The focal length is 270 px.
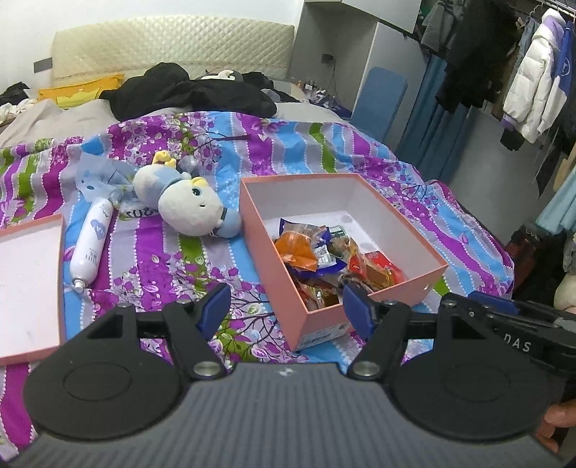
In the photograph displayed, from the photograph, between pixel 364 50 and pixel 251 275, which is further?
pixel 364 50

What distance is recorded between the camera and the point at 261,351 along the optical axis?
366 millimetres

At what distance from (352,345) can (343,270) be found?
0.443ft

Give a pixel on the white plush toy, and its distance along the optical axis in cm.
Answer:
(191, 209), 47.9 cm

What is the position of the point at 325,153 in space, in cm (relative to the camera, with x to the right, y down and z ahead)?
(13.0, -24.9, 89.5)

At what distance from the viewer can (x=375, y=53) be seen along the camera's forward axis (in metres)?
1.642

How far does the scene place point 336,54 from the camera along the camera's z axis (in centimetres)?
192.8

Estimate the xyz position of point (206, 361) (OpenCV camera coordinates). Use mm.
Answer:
(-21, 36, 62)

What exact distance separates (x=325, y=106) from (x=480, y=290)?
70.77 inches

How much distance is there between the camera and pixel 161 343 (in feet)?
1.136

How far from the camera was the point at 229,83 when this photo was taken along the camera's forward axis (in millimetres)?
1060

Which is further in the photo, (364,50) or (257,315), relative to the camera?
(364,50)

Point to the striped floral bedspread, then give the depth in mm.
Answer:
(155, 259), 478 mm

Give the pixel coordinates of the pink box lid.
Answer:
(29,284)

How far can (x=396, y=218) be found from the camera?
22.07 inches

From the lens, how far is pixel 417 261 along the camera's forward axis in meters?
0.515

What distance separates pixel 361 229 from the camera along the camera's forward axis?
2.231ft

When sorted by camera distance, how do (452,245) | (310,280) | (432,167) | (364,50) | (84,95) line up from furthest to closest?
(432,167) > (364,50) > (84,95) > (452,245) > (310,280)

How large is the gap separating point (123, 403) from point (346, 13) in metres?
2.373

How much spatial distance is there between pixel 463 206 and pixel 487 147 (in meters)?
0.614
